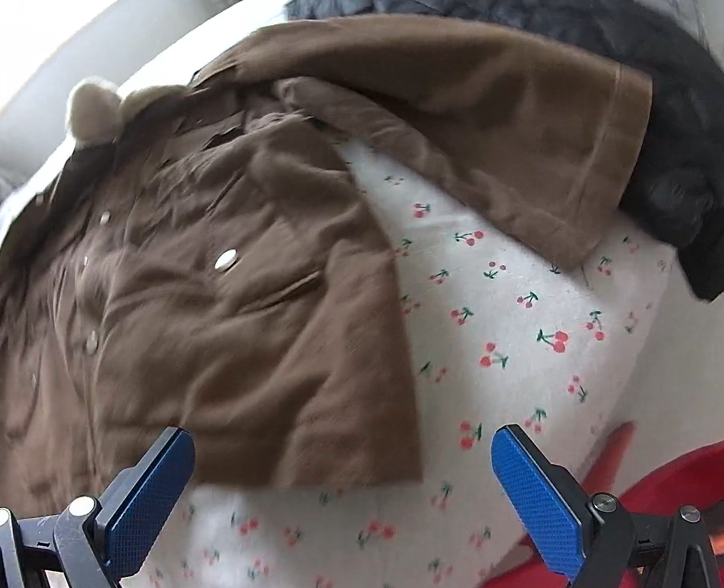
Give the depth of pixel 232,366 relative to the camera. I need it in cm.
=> approx. 16.7 cm
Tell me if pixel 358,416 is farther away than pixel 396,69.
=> no
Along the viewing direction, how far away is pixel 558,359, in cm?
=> approx. 17.1 cm
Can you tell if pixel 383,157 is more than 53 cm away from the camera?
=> no
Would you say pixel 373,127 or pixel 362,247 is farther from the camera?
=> pixel 373,127
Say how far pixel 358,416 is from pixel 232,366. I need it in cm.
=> approx. 7.0 cm
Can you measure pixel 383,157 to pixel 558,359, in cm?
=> approx. 20.5 cm
